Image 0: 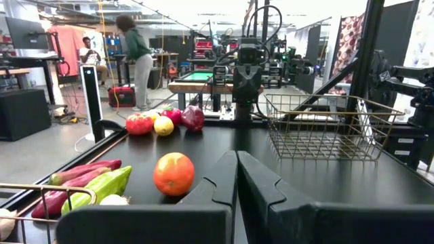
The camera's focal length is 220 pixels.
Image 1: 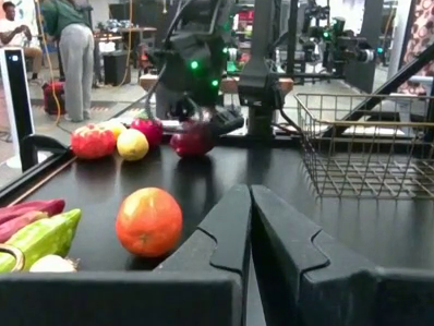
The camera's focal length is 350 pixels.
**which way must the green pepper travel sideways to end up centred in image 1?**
Right.

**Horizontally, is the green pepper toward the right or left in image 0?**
Left.

